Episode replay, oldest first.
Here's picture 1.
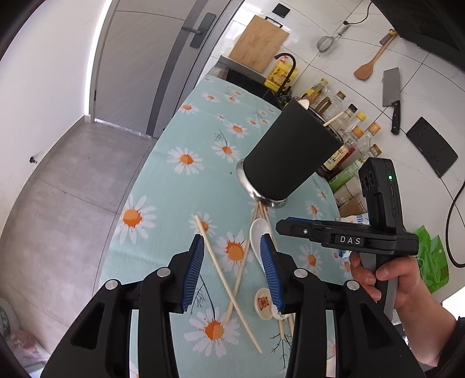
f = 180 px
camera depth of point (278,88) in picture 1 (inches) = 39.8
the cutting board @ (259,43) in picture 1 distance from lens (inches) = 32.7
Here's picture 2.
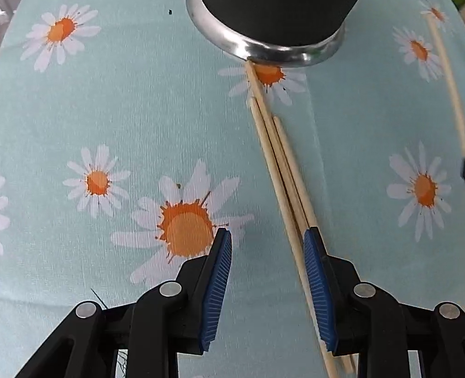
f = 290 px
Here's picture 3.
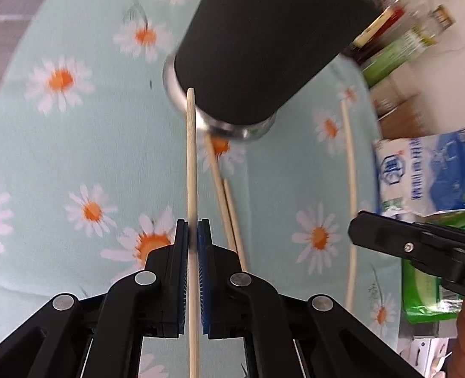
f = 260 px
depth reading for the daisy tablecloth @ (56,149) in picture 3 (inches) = 6.4
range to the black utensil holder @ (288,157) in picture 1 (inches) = 9.8
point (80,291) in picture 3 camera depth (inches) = 5.8
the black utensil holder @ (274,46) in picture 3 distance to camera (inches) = 5.4
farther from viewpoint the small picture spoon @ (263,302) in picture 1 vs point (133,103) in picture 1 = point (133,103) in picture 1
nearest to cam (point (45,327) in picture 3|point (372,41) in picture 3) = point (45,327) in picture 3
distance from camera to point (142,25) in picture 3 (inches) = 8.8
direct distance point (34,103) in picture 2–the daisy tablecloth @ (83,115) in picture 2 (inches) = 1.6
